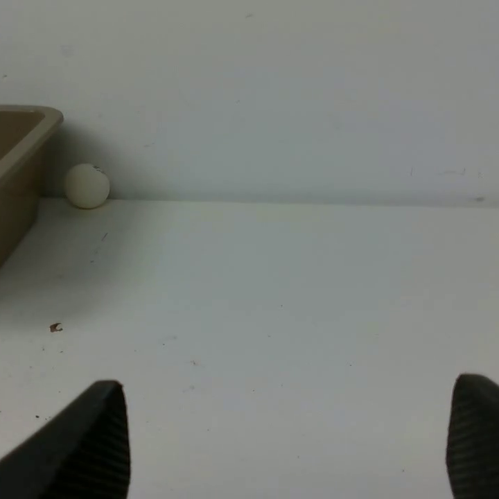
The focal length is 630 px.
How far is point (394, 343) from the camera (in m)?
0.41
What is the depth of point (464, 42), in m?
0.53
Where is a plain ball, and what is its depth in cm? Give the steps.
Position in the image: (85, 177)
Edge pixels: (64, 186), (109, 186)
Apparent size = 109 - 64 = 45 px
Real size ≈ 4.0 cm
Depth = focal length × real size / apparent size = 630 × 4.0 / 45 = 56.0 cm
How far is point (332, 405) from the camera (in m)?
0.36
